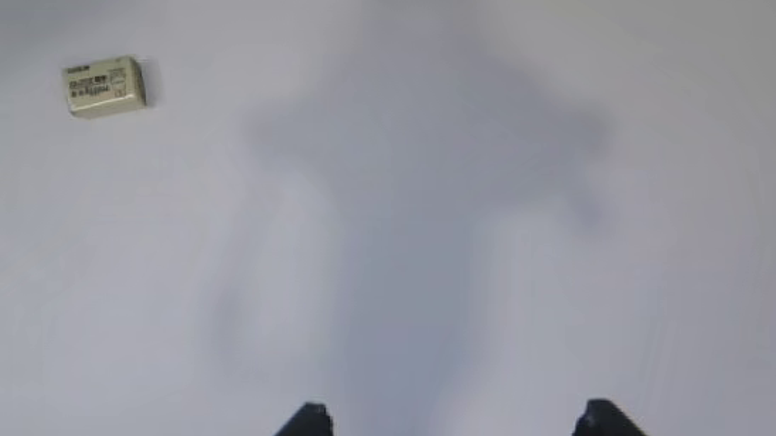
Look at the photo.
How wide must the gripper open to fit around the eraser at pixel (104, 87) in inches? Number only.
1.0
